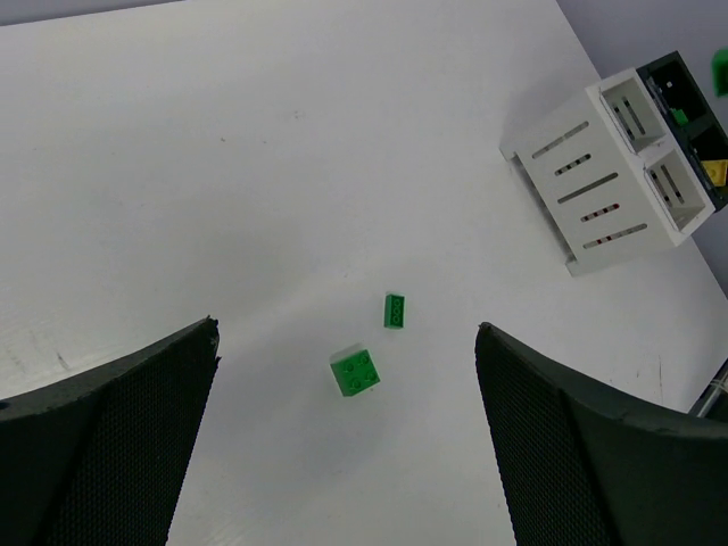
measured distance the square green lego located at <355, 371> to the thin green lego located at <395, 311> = 76 mm
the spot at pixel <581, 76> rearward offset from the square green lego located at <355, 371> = 284 mm
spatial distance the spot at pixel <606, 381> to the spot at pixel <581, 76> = 457 mm
